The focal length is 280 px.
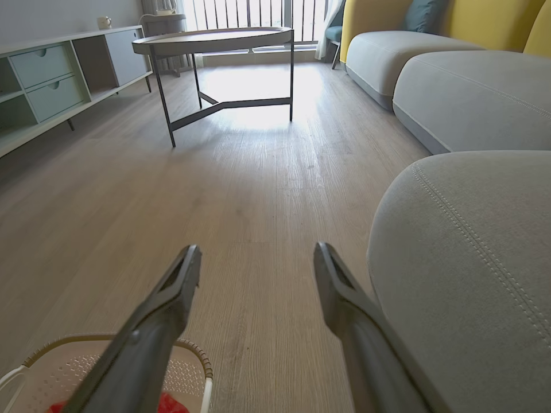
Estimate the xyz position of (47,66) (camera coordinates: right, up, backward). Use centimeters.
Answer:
(-109.9, 67.8, -126.5)

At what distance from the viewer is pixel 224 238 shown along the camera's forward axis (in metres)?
0.826

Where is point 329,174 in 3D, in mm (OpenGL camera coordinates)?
(205, 123, -1117)

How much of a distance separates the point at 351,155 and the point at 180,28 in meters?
2.616

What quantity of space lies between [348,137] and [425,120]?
0.331 meters

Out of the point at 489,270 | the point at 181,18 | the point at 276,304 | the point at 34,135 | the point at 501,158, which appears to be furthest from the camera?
the point at 181,18

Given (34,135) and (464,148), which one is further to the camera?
(34,135)

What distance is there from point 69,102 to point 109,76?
1.616ft

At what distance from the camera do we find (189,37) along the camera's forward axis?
4.170 feet

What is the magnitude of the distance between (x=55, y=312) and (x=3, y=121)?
3.831 feet

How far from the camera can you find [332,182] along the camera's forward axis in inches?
41.95

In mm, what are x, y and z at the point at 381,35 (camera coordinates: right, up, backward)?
(711, 1150, -1949)

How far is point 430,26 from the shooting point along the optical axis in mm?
1979

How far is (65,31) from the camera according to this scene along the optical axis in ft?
5.703

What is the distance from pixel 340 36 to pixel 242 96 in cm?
141.9

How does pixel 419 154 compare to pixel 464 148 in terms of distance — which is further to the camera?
pixel 419 154

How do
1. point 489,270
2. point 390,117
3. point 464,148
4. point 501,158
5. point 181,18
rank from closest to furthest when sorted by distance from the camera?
point 489,270
point 501,158
point 464,148
point 390,117
point 181,18

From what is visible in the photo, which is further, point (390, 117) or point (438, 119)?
point (390, 117)

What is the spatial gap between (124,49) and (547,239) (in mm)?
2371

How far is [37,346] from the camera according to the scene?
559 mm

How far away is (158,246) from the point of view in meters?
0.810

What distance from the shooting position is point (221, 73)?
2871 mm

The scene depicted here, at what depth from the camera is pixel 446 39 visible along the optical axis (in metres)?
1.590
